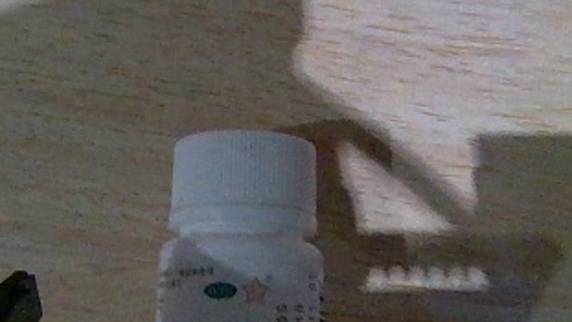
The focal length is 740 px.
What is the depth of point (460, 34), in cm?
16.2
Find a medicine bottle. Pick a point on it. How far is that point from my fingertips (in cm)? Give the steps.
Where the fingertips would meet: at (330, 302), depth ≈ 10.0 cm
Medicine bottle: at (240, 315), depth ≈ 11.6 cm
Ahead = object depth - fingertip depth = 11.6 - 10.0 = 1.6 cm
Right of the fingertips ≈ -1.3 cm
Down from the fingertips ≈ 0.6 cm
Total distance = √(ahead² + right² + down²) = √(1.6² + (-1.3)² + 0.6²) = 2.1 cm
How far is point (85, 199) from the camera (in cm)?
15.1
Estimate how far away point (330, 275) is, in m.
0.147
